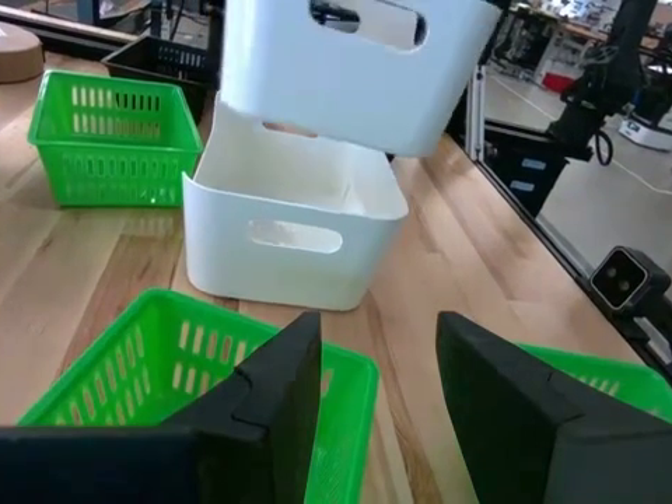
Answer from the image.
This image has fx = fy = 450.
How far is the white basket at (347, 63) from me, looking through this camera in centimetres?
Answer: Roughly 19.4 cm
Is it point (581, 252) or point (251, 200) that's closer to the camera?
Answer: Point (251, 200)
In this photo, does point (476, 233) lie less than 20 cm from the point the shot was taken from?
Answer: No
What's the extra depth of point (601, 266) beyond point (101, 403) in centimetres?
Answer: Roughly 22.1 cm
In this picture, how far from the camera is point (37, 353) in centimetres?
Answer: Roughly 23.2 cm
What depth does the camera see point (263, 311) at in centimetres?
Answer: Roughly 29.8 cm
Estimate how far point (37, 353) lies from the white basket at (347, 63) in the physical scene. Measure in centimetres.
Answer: Roughly 21.0 cm
